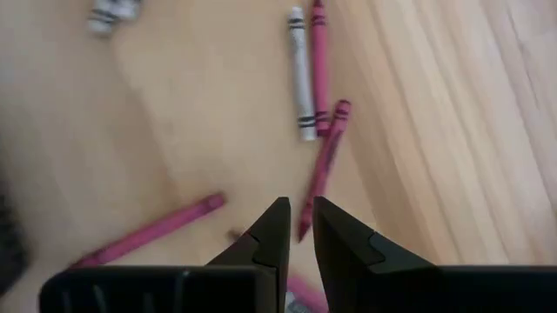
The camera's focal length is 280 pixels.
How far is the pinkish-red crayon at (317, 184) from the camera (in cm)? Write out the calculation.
Physical size ≈ 9.1 cm
Endpoints: (299, 239), (346, 100)
Size in pixels = √((346 - 299)² + (239 - 100)²) = 147 px
Distance from the camera = focal length × physical size / size in pixels = 280 × 9.1 / 147 = 17.3 cm
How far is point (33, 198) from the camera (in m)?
0.143
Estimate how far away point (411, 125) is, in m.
0.194
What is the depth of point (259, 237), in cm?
7.1
